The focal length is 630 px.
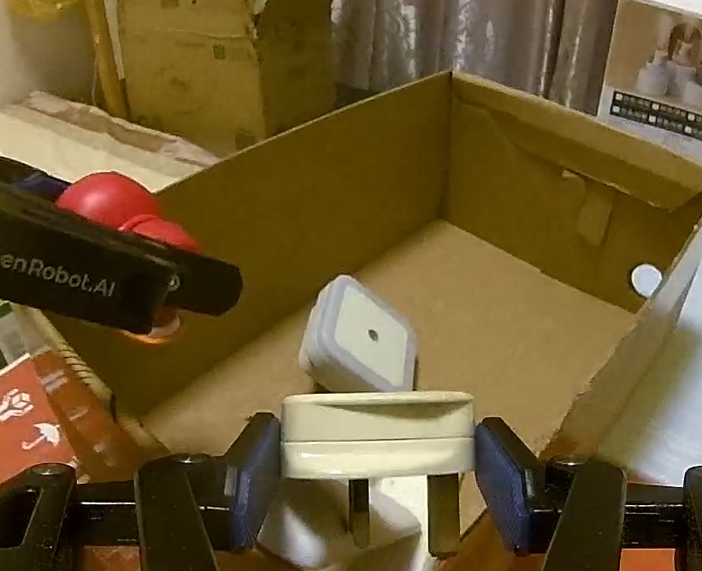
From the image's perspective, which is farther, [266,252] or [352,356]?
[266,252]

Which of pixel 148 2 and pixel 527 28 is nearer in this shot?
pixel 148 2

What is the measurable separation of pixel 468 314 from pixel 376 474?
1.008 ft

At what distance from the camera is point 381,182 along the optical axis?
43.8 centimetres

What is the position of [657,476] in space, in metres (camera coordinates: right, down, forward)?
(0.171, 0.108, 0.320)

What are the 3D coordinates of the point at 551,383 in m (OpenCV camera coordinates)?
(0.123, 0.060, 0.377)

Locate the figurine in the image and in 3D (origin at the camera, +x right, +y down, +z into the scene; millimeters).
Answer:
(108, 200), at (-86, -30, 213)

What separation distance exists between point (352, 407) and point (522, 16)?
1.596 meters

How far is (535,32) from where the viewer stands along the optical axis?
1.490 meters

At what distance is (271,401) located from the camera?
368 mm

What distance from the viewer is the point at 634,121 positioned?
0.534 metres

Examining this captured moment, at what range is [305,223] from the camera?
395 mm

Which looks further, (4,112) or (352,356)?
(4,112)

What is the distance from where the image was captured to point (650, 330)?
0.271 metres

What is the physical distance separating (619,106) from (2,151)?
1241mm

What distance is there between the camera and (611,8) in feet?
4.209

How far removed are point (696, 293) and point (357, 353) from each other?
287 mm

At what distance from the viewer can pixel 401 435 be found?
13.4cm

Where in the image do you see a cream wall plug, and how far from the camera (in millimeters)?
[377,431], 135 millimeters
